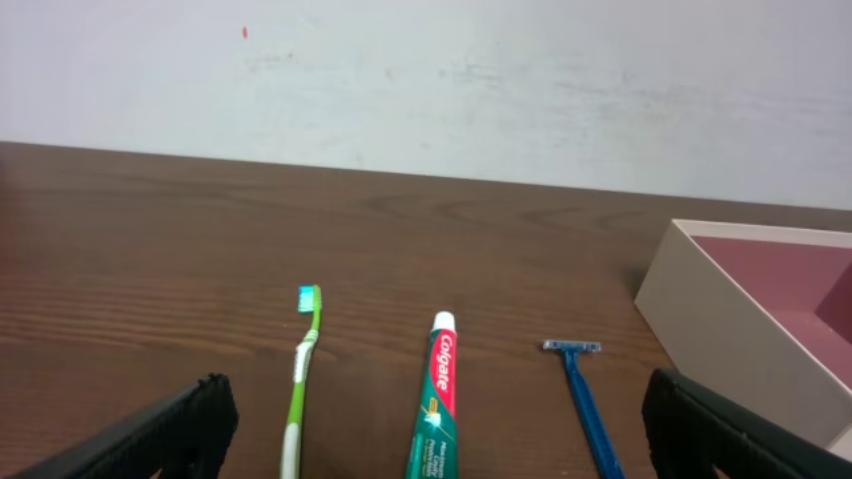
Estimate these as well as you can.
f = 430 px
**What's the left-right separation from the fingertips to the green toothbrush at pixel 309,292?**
left by 10.4 centimetres

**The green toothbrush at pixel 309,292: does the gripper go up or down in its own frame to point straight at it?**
down

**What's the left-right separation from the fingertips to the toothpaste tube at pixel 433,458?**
right by 0.3 centimetres

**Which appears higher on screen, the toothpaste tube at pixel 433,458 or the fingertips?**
the fingertips

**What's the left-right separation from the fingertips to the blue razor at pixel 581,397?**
right by 10.6 centimetres

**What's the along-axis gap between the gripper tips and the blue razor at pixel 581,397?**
15.1 centimetres

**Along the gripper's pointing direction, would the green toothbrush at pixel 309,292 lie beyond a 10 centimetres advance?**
yes

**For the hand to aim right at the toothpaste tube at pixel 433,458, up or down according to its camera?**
down

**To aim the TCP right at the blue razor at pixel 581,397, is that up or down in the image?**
down

